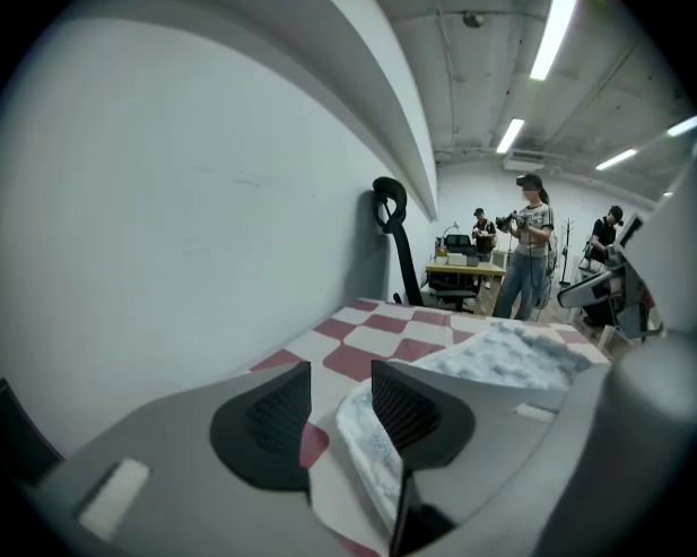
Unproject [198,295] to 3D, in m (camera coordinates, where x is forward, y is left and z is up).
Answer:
(0.194, 0.214, -0.024)

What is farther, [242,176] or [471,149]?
[471,149]

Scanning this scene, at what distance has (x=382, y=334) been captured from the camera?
0.32 m

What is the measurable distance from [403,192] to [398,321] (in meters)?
0.41

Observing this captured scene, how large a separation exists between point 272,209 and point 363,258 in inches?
16.24

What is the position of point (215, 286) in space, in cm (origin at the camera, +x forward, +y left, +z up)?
(21.6, 20.0, -1.2)

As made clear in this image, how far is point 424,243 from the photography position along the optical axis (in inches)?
93.83

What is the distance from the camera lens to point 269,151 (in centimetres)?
26.4

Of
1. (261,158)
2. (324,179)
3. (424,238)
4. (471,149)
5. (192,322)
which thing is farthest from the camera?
(471,149)

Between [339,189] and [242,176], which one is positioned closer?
[242,176]

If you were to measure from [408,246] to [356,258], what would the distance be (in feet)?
0.65

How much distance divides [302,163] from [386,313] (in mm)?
409

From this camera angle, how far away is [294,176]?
0.33 m

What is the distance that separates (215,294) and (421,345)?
1.140 ft

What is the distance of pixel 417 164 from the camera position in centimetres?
104.6

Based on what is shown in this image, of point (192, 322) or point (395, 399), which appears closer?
point (395, 399)

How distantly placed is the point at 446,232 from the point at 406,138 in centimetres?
385.6

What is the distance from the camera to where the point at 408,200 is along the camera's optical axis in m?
1.35

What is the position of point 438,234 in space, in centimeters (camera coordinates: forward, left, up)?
(402.7, -231.6, 112.7)

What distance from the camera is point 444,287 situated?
1651 mm

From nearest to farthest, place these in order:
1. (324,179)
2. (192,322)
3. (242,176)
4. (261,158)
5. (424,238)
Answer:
1. (192,322)
2. (242,176)
3. (261,158)
4. (324,179)
5. (424,238)

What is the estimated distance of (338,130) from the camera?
437 mm

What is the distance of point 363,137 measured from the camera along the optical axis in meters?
0.58
